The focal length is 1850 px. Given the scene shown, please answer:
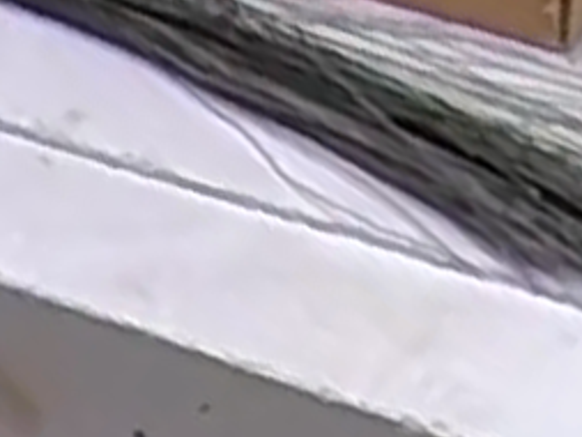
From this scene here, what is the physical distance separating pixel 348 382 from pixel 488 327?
52 millimetres

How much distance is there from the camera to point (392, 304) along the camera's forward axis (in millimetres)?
607

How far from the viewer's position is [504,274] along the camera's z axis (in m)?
0.620

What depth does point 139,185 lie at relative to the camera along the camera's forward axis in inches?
26.12

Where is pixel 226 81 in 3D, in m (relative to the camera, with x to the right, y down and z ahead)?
(-0.024, -0.052, 0.701)

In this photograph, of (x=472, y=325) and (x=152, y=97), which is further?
(x=152, y=97)

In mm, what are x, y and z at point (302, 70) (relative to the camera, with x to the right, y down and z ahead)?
(4, -54, 678)

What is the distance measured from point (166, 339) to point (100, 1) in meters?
0.176

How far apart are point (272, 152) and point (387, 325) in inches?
3.80

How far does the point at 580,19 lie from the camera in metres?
0.724

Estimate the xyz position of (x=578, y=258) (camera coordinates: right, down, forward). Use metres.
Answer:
(0.092, 0.013, 0.606)

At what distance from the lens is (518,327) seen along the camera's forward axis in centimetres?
60.1

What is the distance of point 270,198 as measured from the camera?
0.653m

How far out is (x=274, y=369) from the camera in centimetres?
58.8

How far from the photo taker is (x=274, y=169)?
2.170 feet

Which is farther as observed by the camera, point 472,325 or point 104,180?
point 104,180

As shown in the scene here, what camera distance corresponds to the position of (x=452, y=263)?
62.7cm

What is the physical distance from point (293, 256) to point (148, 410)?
72 mm

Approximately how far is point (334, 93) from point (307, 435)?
0.136 meters

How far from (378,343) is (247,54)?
0.502ft
